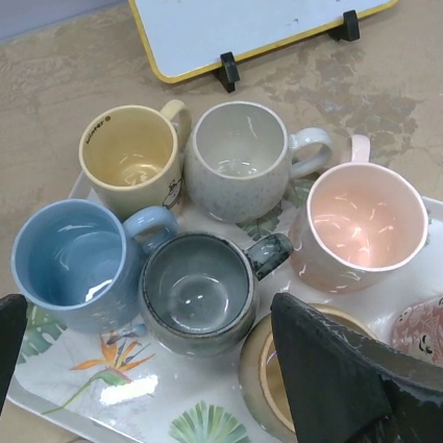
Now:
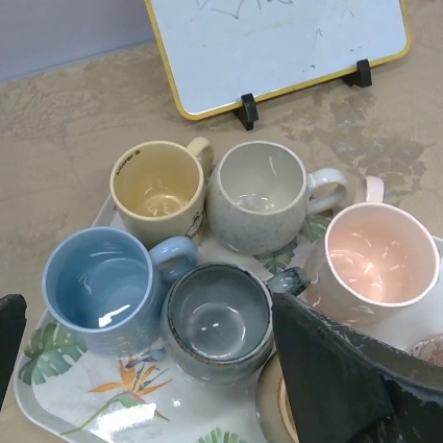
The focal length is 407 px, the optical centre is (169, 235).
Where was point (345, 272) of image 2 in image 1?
[332, 238]
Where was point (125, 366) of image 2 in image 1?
[106, 342]
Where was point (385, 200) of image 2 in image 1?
[372, 160]
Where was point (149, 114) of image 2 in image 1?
[125, 79]
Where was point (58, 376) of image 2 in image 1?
[39, 355]
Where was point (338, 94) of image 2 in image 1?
[324, 50]
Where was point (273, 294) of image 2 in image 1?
[254, 263]
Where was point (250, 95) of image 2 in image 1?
[230, 54]
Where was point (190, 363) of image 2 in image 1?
[169, 337]
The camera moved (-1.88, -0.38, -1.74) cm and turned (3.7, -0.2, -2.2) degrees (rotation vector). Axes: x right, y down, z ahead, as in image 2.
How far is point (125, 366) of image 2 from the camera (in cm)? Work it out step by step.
Match in image 1: (106, 342)
Lens distortion: small
Corrected for the turn = (106, 342) rotated by (-3.7, 0.2, 2.2) degrees = (102, 368)
Parallax in x = 102 - 125 = -23 px
Pixels from centre = 102 - 169 = -67 px
Depth = (focal length · move right - pixels from centre · move ahead) / parallax = (407 · (-1.88) - (-67) · (-1.74)) / (-23) = (-765.16 - 116.58) / (-23) = -881.74 / (-23) = 38.3 cm
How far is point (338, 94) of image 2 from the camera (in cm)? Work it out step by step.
Match in image 1: (324, 50)
Lens distortion: small
Corrected for the turn = (324, 50) rotated by (-3.7, 0.2, 2.2) degrees = (328, 87)
Parallax in x = 328 - 338 = -10 px
Pixels from centre = 328 - 169 = 159 px
Depth = (focal length · move right - pixels from centre · move ahead) / parallax = (407 · (-1.88) - 159 · (-1.74)) / (-10) = (-765.16 - (-276.66)) / (-10) = -488.5 / (-10) = 48.9 cm
